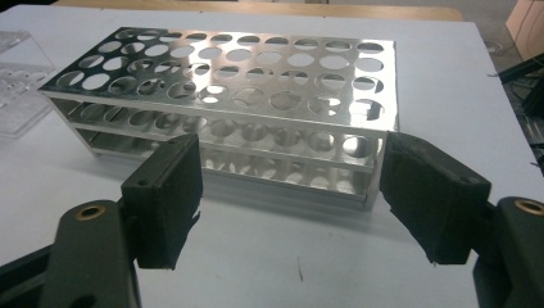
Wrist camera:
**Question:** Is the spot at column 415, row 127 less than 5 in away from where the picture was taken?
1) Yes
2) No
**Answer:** 2

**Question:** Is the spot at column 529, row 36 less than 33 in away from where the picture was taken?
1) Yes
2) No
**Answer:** 2

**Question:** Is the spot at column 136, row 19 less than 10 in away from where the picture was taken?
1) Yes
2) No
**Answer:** 2

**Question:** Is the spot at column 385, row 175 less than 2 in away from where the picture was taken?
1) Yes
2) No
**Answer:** 2

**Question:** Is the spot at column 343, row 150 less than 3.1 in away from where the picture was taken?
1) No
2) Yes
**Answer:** 1

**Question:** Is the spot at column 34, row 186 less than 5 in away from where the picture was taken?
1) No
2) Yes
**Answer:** 1

